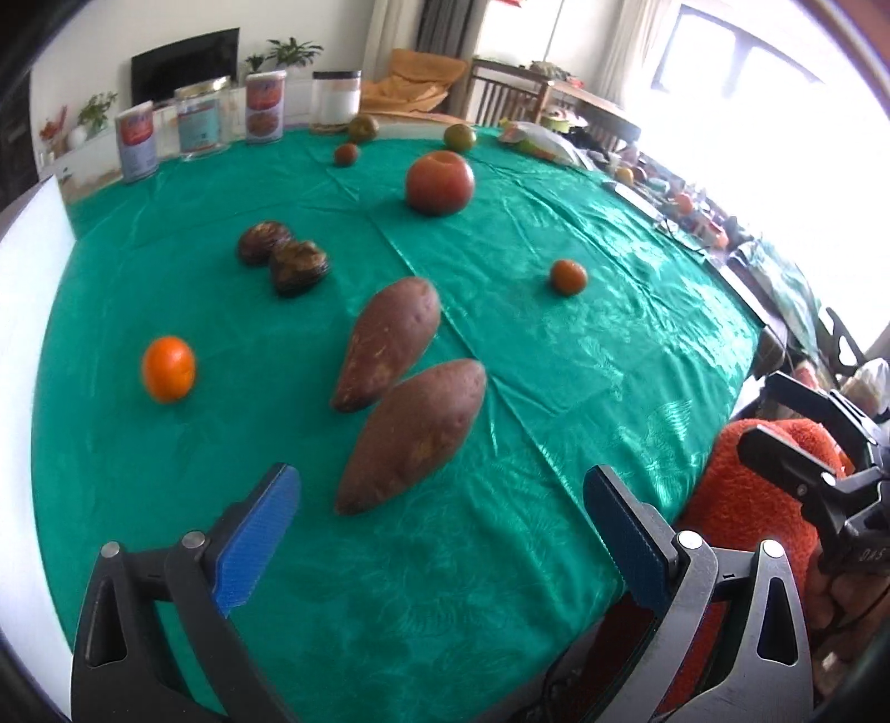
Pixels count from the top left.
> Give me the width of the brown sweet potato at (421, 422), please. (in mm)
36mm
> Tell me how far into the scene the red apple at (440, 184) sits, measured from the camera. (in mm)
273mm
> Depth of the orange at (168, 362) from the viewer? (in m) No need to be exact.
0.13m
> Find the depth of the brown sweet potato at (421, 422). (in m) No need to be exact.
0.13m
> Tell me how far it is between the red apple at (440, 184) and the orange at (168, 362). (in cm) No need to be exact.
25cm
